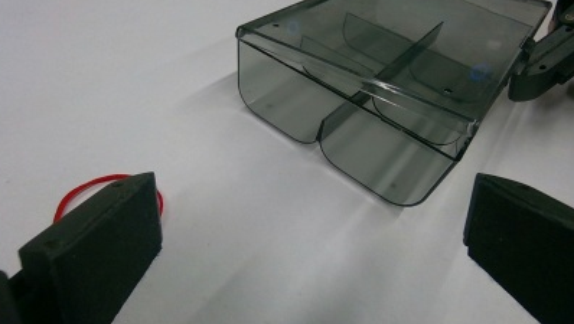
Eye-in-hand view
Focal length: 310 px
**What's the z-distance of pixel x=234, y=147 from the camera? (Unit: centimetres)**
17.7 cm.

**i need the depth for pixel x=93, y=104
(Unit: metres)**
0.183 m.

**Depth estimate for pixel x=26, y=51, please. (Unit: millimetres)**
209 mm.

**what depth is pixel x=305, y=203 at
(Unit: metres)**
0.159 m.

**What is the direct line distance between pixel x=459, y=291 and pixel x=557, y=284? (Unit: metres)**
0.087 m.

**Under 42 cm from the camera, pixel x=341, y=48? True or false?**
True.

